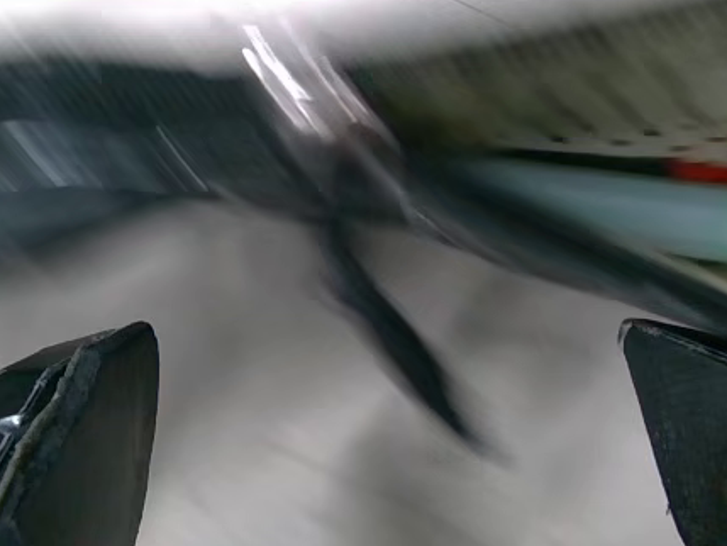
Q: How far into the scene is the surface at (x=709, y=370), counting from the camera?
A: 8.2 centimeters
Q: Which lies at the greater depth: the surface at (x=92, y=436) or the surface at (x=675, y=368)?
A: The surface at (x=675, y=368)
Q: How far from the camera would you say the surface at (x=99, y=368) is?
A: 7.2 centimeters
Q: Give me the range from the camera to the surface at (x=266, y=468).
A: 14.9 centimeters
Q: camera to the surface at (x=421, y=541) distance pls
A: 14.1 centimeters
